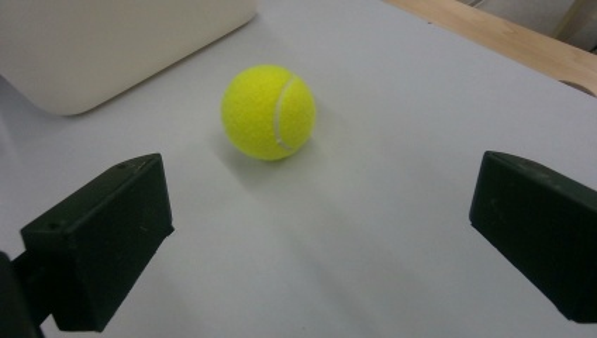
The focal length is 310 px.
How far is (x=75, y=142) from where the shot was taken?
259 mm

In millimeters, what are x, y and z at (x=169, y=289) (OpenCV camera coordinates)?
(-79, 74, 187)

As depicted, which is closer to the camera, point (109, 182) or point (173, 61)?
point (109, 182)

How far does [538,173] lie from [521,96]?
244mm

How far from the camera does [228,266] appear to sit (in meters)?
0.194

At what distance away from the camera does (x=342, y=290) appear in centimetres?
18.2

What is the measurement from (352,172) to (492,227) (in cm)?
14.8

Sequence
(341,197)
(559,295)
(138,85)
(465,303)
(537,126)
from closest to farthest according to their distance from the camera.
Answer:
(559,295)
(465,303)
(341,197)
(537,126)
(138,85)

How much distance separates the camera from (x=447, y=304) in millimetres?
175

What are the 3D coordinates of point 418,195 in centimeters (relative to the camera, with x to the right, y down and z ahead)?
(8.5, 1.9, 21.6)

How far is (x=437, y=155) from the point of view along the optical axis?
0.770 ft

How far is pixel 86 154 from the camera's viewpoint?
0.251 m

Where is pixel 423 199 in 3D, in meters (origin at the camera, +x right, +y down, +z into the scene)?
(0.088, 0.021, 0.214)

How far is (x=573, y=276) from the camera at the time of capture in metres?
0.064

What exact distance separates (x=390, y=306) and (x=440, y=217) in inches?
2.74

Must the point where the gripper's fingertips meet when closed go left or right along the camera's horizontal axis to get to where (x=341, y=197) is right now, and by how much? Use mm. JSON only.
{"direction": "right", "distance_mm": 22}

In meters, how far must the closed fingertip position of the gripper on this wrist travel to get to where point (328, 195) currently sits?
0.109

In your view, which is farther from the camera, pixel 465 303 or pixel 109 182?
pixel 465 303

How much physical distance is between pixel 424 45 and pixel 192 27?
232 millimetres

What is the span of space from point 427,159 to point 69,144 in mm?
294

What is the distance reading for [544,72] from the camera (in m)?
0.301

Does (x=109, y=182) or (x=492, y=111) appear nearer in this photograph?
(x=109, y=182)

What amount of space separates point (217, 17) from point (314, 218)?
0.227 meters

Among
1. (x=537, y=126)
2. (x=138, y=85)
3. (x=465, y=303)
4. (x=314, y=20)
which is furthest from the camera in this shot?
(x=314, y=20)

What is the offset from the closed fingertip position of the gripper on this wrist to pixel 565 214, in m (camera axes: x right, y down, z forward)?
(0.048, 0.003, -0.048)

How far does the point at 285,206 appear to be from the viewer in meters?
0.216

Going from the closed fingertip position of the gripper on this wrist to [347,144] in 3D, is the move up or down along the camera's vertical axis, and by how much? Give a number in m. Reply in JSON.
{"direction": "up", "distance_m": 0.026}
